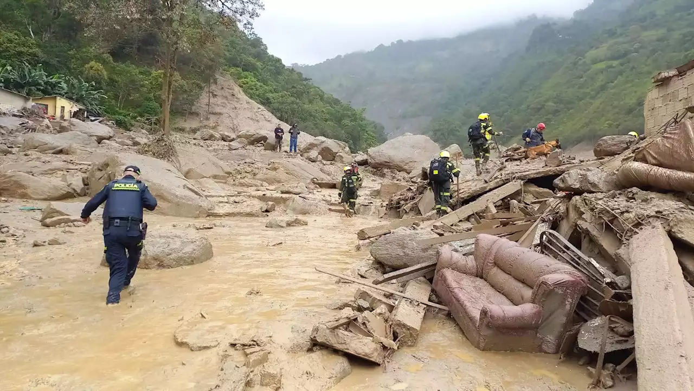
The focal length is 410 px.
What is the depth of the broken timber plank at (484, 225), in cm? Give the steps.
Edges: (472, 227), (500, 222)
Real span ≈ 39.9 cm
Span in pixels = √((500 - 472)² + (227 - 222)²) = 28 px
Distance from the camera = focal length × real span / span in pixels = 410 × 39.9 / 28 = 584.2 cm
